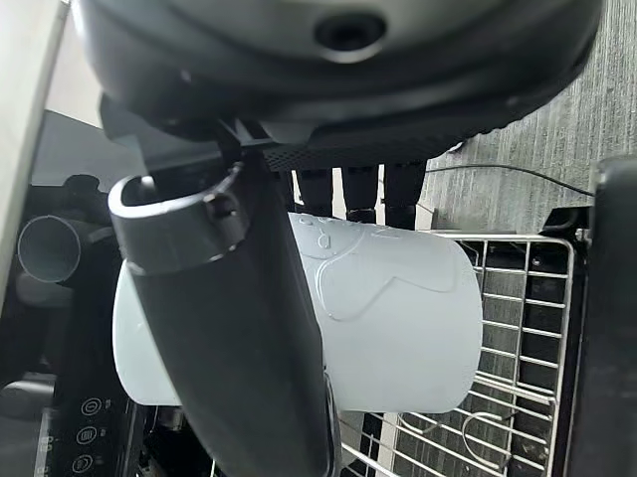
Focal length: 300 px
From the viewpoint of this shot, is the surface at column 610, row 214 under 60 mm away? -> No
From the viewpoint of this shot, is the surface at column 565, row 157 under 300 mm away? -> No
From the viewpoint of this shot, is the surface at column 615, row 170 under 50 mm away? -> No
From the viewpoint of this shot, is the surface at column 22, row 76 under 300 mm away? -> Yes
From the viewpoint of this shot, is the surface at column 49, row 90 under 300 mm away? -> Yes
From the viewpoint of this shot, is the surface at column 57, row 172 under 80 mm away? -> No
